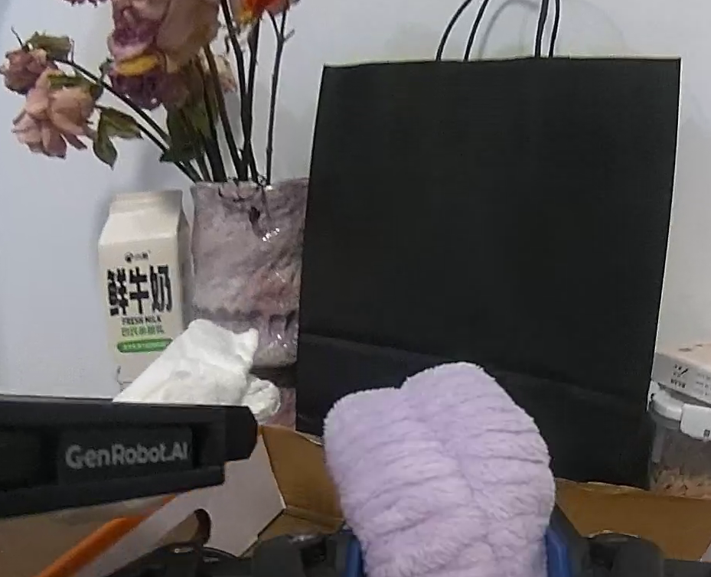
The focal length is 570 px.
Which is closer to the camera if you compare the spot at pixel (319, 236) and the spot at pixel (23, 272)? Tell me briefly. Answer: The spot at pixel (319, 236), by the look of it.
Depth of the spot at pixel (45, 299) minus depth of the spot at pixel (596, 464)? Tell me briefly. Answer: The spot at pixel (45, 299) is farther by 21.6 inches.
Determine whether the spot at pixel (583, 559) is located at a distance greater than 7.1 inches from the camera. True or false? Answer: False.
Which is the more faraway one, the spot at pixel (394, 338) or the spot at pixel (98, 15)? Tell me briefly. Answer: The spot at pixel (98, 15), it's more distant.
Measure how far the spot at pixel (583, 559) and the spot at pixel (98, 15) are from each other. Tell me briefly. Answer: I get 34.8 inches.
